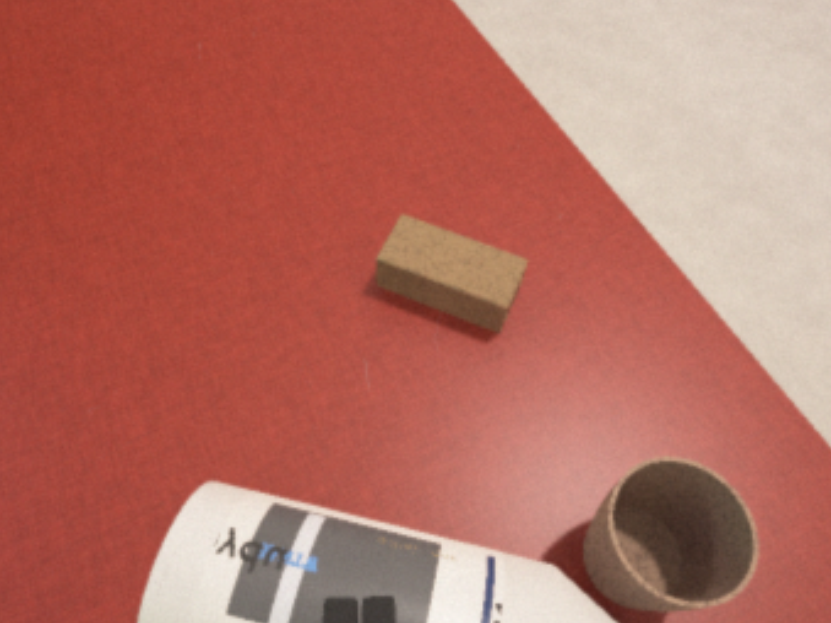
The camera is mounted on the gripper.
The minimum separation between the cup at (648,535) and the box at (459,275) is 9 cm.
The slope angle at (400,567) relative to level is 29°.
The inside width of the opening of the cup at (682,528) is 4 cm.
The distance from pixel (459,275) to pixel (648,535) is 13 cm.
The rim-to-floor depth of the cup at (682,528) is 5 cm.
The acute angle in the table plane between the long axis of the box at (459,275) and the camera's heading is 69°.
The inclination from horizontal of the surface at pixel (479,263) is 0°.
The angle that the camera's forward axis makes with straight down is 30°.
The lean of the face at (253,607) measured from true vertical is 80°.
